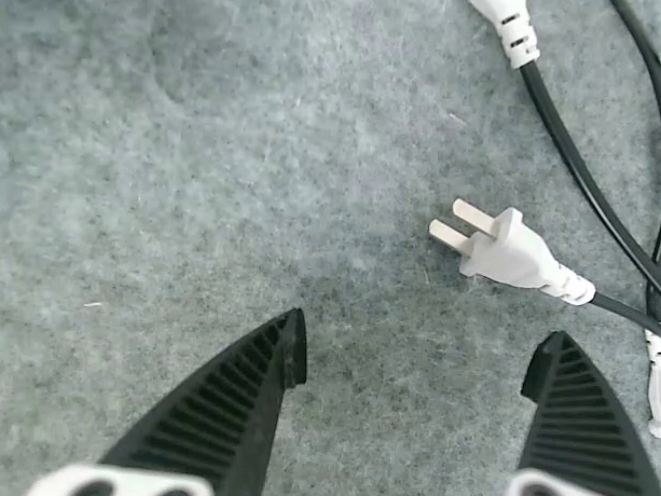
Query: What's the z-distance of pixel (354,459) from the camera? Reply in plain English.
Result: 151 mm or so.
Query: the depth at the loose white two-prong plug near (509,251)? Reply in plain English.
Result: It's 138 mm away.
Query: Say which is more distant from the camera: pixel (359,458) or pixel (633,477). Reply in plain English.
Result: Pixel (359,458) is deeper.
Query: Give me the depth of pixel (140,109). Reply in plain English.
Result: 135 mm, roughly.
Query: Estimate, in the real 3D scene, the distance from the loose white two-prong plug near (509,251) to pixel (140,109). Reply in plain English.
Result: The distance is about 110 mm.
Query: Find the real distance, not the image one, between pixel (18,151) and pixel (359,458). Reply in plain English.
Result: They're about 130 mm apart.
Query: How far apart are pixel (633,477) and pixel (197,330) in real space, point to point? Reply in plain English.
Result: That's roughly 107 mm.
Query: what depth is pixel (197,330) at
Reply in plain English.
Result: The depth is 140 mm.
